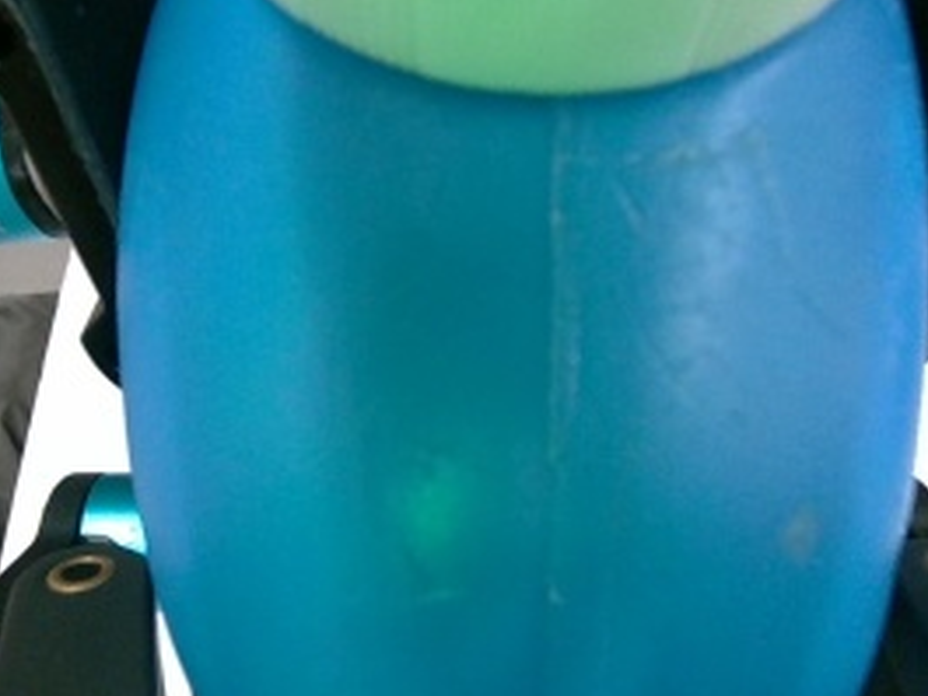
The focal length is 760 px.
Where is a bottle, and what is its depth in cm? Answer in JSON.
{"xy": [527, 309], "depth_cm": 5.1}
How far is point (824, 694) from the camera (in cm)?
6.2
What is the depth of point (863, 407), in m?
0.055
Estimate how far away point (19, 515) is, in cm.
30.2
